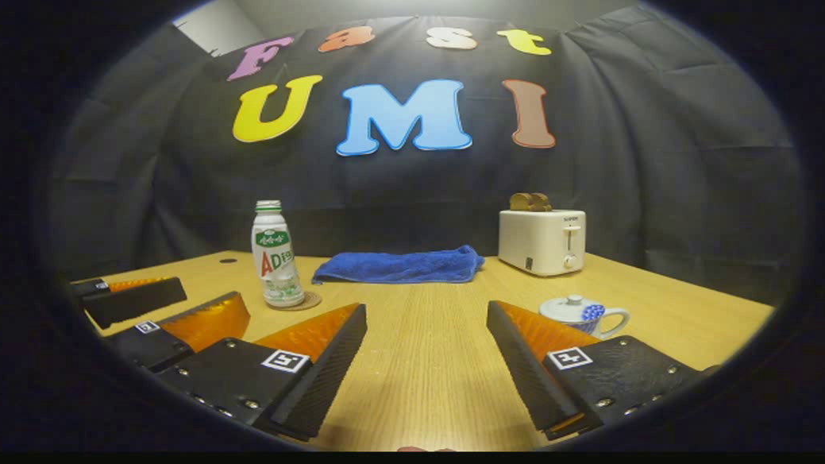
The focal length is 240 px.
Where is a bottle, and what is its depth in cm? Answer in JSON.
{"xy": [269, 235], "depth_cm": 29.6}
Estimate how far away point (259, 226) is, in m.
0.291
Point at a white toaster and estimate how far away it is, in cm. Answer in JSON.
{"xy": [541, 239], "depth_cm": 44.9}
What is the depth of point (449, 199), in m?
0.667
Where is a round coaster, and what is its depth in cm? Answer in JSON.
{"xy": [311, 301], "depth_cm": 36.1}
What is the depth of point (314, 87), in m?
0.559
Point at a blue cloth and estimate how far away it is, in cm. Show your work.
Pixel: (442, 265)
Edge pixels: (320, 266), (482, 263)
Apparent size = sqrt((482 - 320)^2 + (266 - 263)^2) = 162 px
Real size: about 36.7 cm
Depth = focal length * real size / apparent size = 240 * 36.7 / 162 = 54.4 cm
